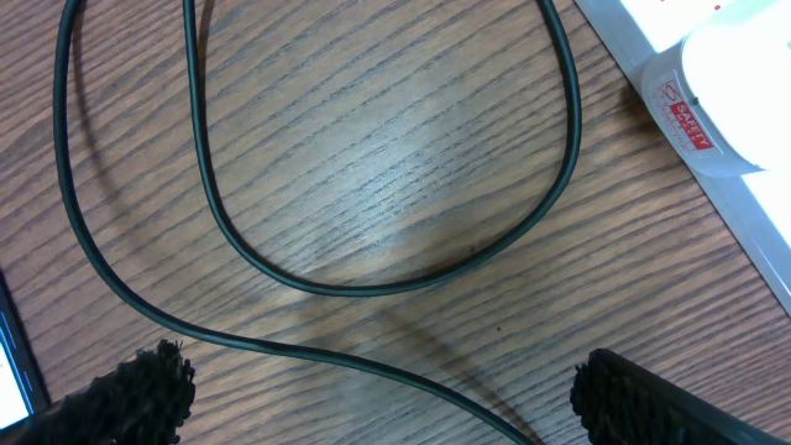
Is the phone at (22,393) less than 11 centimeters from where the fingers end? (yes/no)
no
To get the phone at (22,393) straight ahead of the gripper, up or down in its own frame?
down
